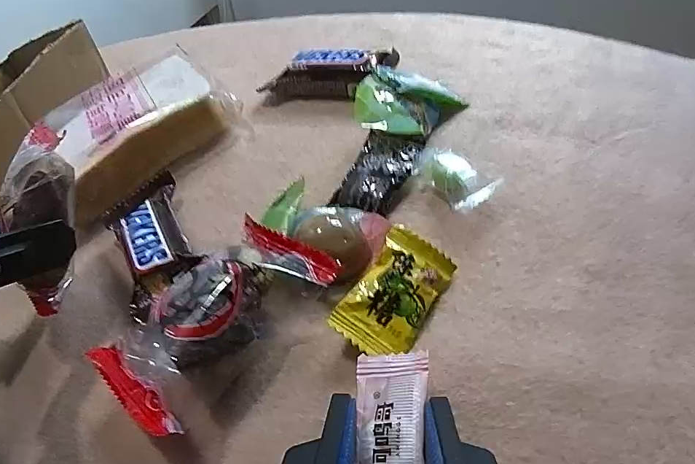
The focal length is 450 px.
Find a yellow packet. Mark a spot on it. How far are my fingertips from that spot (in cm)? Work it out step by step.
Where the fingertips would meet: pixel (386, 423), depth ≈ 12.9 cm
Yellow packet: pixel (381, 314), depth ≈ 14.6 cm
Ahead = object depth − fingertip depth = 14.6 − 12.9 = 1.7 cm
Right of the fingertips ≈ -0.2 cm
Down from the fingertips ≈ -3.2 cm
Total distance = √(ahead² + right² + down²) = √(1.7² + (-0.2)² + (-3.2)²) = 3.6 cm
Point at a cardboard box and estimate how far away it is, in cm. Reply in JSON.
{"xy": [29, 90], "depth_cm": 22.9}
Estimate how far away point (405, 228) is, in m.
0.178
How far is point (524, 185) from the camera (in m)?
0.183
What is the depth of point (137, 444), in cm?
14.0
